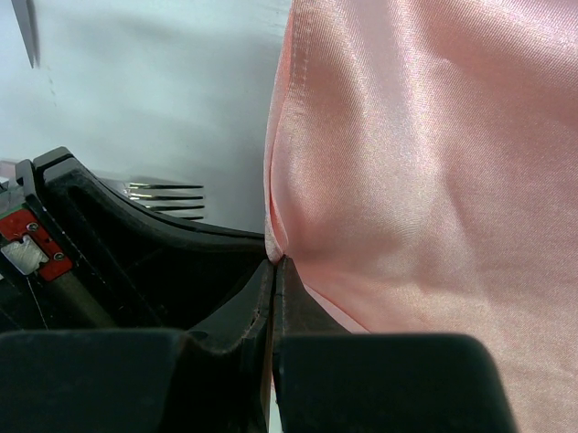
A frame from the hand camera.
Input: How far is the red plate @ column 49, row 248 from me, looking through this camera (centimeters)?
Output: about 9.0 centimeters
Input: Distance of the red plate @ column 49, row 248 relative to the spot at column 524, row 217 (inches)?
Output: about 6.3 inches
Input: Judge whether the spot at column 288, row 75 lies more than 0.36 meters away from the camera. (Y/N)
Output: N
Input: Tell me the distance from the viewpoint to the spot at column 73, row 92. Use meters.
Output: about 0.239 meters
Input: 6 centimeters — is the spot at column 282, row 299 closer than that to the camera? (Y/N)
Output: N
